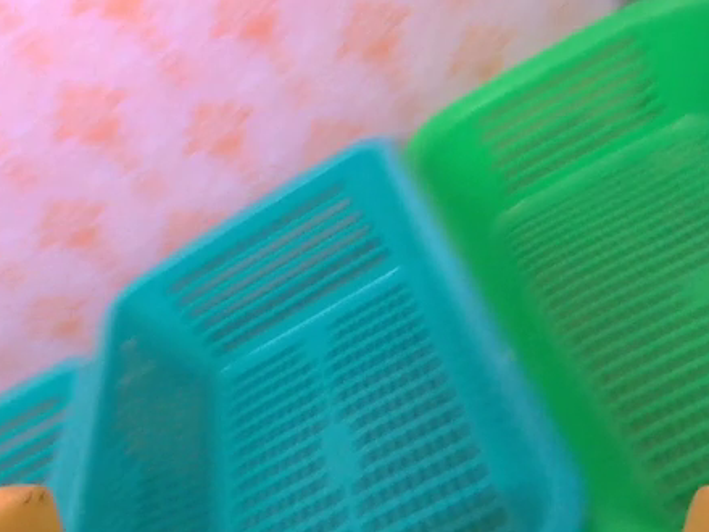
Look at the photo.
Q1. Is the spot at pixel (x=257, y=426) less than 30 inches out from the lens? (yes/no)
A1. yes

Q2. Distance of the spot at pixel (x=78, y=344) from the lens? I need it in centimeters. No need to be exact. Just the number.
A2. 57

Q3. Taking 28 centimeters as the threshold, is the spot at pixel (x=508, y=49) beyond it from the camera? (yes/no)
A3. yes

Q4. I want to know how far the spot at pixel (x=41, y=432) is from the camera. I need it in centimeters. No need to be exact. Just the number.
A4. 49

